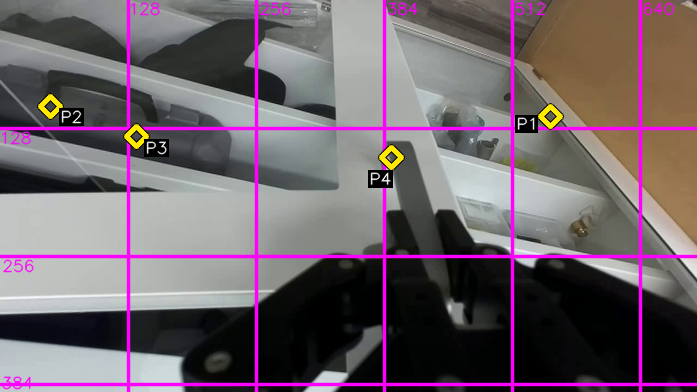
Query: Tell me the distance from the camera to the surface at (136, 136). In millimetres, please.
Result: 568
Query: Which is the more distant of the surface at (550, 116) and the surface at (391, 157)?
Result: surface at (550, 116)
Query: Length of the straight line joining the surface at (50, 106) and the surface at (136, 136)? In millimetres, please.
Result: 113
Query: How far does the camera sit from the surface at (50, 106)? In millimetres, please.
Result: 543
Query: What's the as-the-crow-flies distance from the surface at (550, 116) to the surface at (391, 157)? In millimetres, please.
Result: 1004
